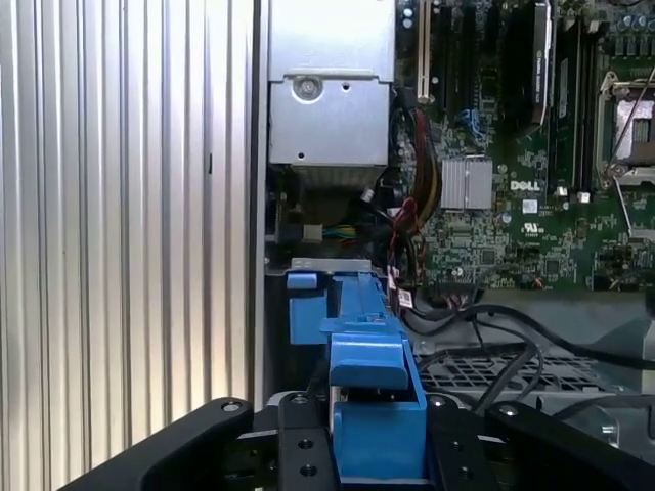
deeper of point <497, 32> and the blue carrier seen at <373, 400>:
point <497, 32>
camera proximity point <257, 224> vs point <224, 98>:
point <257, 224>
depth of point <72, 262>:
376 mm
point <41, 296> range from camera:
380 mm
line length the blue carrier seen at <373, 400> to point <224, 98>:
339 mm
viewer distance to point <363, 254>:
311 mm
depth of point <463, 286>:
359 mm
